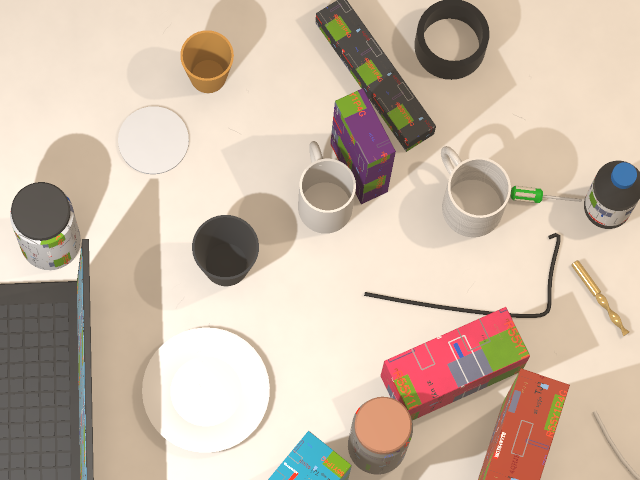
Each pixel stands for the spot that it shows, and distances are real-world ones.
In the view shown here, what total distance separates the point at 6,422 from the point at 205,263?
1.046 ft

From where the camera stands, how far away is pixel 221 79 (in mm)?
2883

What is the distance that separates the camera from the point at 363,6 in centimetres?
297.8

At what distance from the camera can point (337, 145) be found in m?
2.879

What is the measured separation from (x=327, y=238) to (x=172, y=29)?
34.6cm

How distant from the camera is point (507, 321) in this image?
2.779 m

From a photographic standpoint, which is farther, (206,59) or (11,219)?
(206,59)

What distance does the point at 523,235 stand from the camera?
290.2cm

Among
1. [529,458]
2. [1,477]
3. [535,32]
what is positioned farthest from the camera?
[535,32]

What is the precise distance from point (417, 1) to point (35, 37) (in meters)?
0.501

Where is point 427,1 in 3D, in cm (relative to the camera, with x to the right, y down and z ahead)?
(14.1, -31.3, 298.3)

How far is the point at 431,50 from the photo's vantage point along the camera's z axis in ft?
9.727

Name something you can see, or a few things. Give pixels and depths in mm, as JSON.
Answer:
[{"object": "plate", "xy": [205, 390], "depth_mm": 2832}, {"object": "mug", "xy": [325, 193], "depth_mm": 2905}]

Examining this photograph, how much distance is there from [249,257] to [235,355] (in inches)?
4.91

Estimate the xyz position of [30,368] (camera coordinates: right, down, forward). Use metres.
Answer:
(-0.360, 0.160, 2.824)

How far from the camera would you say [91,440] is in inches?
102.68

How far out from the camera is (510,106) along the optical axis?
2.947 meters

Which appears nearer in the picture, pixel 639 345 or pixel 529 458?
pixel 529 458
